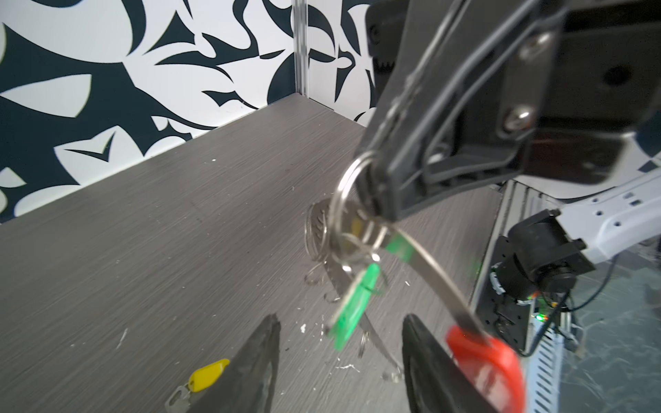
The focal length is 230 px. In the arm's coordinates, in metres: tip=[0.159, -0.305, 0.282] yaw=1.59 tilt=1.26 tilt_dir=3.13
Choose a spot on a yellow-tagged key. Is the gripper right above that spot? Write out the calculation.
Yellow-tagged key: at (205, 376)
Where the gripper would land: (337, 330)
Offset right in the picture ≈ -0.143 m
Offset up in the picture ≈ 0.032 m, ignoring height (the point only appears below the landing spot because of the viewpoint)
Picture right, in the arm's axes = (cos(yaw), sin(yaw)) = (cos(1.59), sin(1.59)) = (-0.019, 1.000)
Picture up, in the arm's axes = (-sin(yaw), cos(yaw)) = (-1.000, -0.019)
Move = offset right × picture right + offset up × picture up = -0.143 × (-0.019, 1.000) + 0.032 × (-1.000, -0.019) = (-0.029, -0.144) m
Goal = tip + move = (0.159, -0.305) + (-0.029, -0.144) = (0.130, -0.449) m
Length of the move = √((-0.029)² + (-0.144)²) = 0.147 m
Lined up (within 0.02 m)? 0.147 ≥ 0.02, so no
